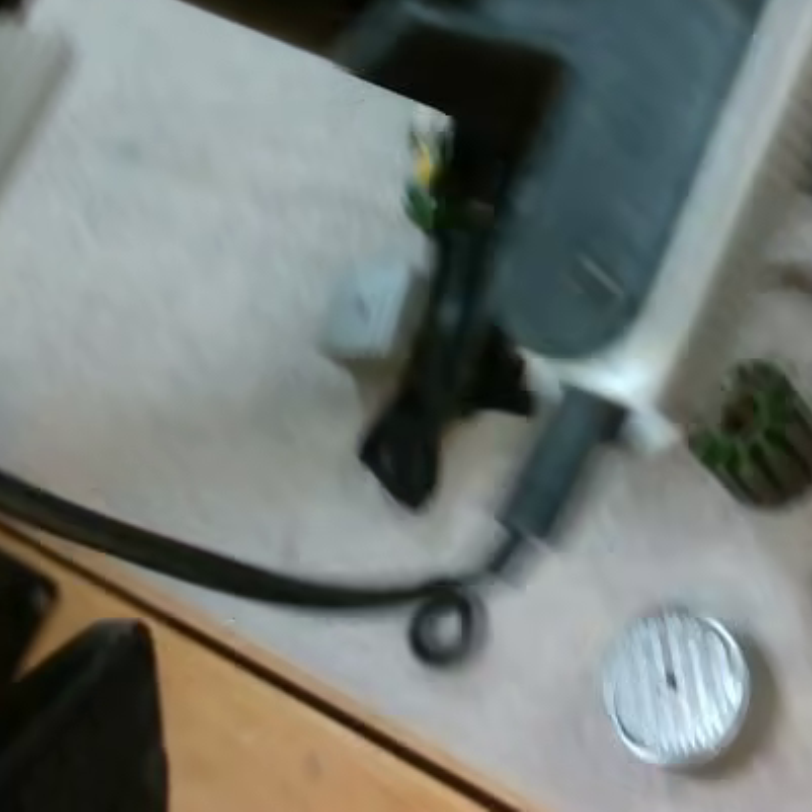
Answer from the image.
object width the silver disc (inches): 1.9
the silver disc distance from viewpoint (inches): 15.4
